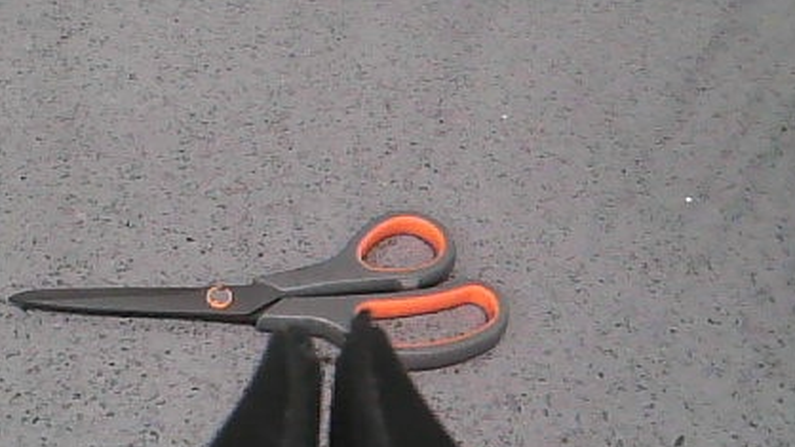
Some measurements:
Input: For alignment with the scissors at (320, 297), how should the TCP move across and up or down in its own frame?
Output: Left: 1 mm, down: 128 mm.
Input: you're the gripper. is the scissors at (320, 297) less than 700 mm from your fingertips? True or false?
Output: True.
